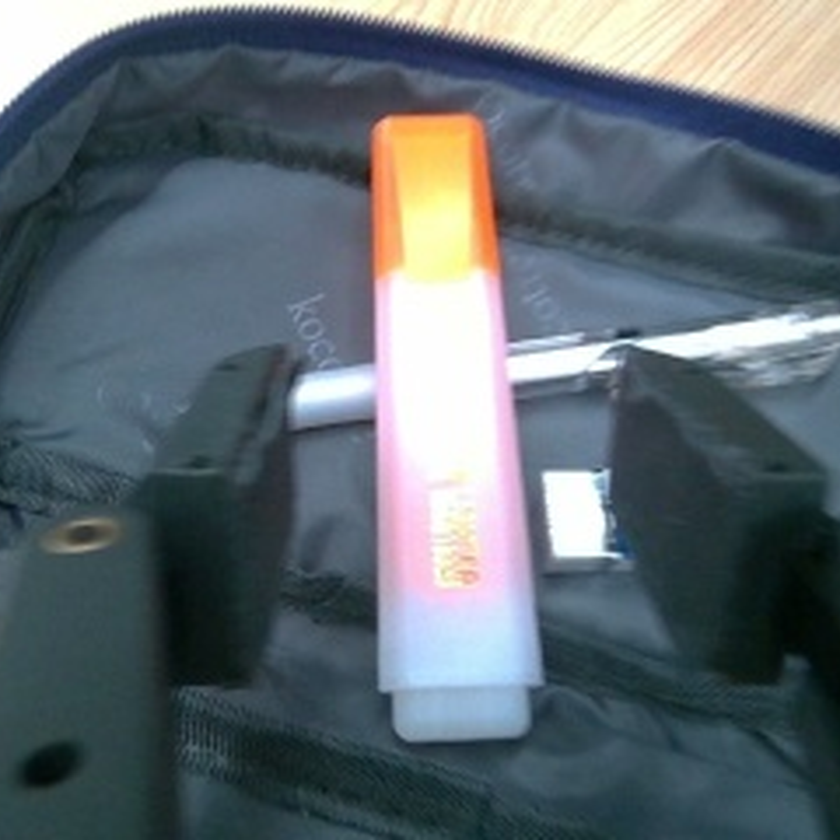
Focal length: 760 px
Not the length, the width: how wide is the highlighter?
approx. 1.0 inches
Estimate the distance between the camera and the highlighter.
approx. 5.1 inches
Estimate how far from the lens the pen is.
approx. 6.2 inches
